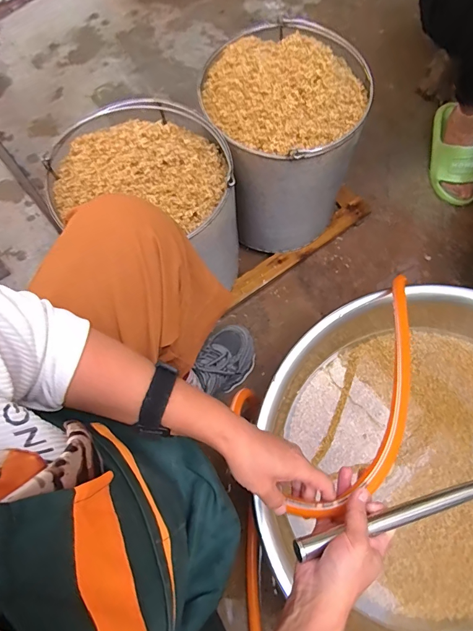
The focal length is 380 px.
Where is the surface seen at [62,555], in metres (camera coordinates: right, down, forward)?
(-0.084, 0.117, 0.179)

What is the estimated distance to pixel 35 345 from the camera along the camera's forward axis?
1.000 ft

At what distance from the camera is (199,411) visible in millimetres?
355

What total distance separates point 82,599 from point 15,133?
1.25m

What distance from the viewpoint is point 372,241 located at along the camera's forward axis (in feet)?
3.12

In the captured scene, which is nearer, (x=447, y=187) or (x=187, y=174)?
(x=187, y=174)

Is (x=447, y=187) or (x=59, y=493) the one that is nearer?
(x=59, y=493)

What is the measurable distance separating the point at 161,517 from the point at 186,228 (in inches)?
16.81

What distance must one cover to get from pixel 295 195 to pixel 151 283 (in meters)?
0.41

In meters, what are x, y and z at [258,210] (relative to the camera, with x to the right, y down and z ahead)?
(0.046, -0.203, 0.776)

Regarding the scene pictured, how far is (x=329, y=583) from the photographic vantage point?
30.9 cm

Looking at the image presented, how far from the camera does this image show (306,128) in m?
0.65

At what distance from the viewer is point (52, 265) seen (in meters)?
0.40

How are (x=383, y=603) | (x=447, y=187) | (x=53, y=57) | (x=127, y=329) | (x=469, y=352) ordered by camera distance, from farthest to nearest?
(x=53, y=57), (x=447, y=187), (x=469, y=352), (x=383, y=603), (x=127, y=329)

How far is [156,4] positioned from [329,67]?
0.90 m

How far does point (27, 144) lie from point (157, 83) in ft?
1.30

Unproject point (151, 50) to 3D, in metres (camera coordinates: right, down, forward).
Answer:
(-0.237, -0.754, 1.201)

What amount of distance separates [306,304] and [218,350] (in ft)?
0.83

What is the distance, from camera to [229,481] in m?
0.78

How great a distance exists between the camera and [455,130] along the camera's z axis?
899 millimetres

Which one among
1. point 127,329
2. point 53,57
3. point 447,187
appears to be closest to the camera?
point 127,329

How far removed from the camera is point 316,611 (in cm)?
29.8
